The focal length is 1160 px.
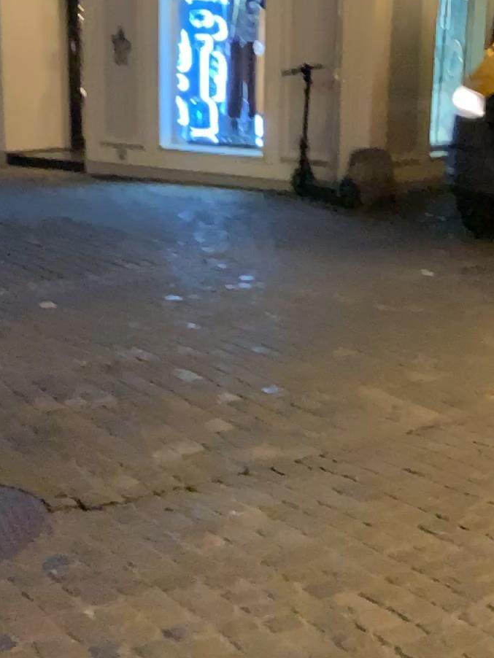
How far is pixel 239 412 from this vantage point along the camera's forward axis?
441 cm

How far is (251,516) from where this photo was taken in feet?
11.3

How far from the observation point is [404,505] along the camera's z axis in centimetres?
351

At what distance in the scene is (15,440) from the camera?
13.5 ft

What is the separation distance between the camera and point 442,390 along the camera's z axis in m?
4.69

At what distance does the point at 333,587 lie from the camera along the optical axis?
2971 millimetres
